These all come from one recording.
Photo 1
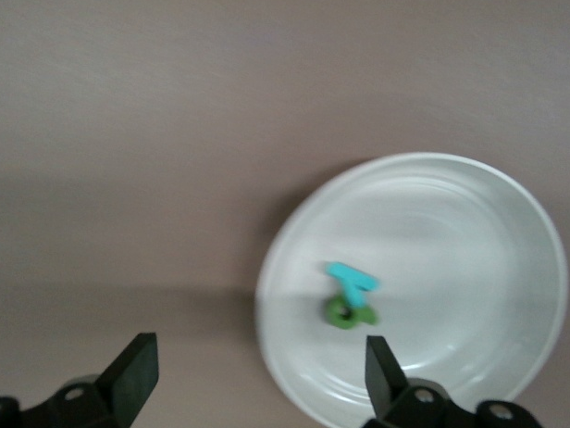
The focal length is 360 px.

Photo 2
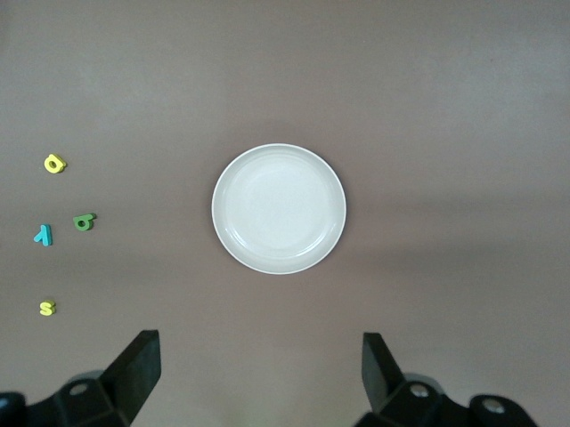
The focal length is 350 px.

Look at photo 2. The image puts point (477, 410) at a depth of 3.7 in.
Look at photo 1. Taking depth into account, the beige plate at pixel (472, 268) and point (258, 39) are 8.1 in apart.
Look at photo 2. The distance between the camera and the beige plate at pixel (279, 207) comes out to 20.8 in.
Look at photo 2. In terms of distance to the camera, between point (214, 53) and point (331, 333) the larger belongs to point (331, 333).
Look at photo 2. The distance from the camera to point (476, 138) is 19.7 in.
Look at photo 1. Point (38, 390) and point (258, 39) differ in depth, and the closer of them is point (258, 39).
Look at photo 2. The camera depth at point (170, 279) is 22.2 in.
